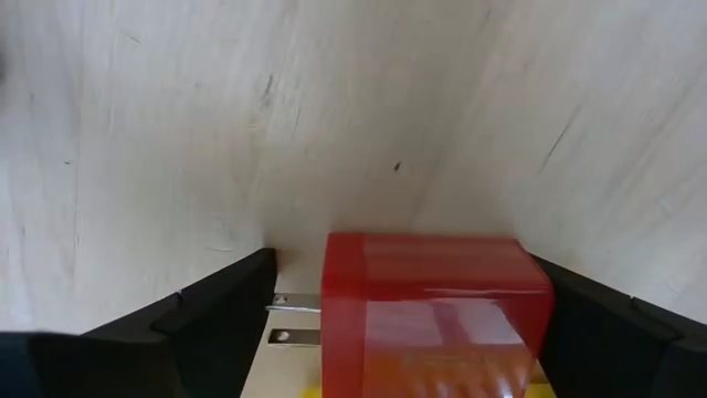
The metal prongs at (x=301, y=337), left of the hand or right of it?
Left.
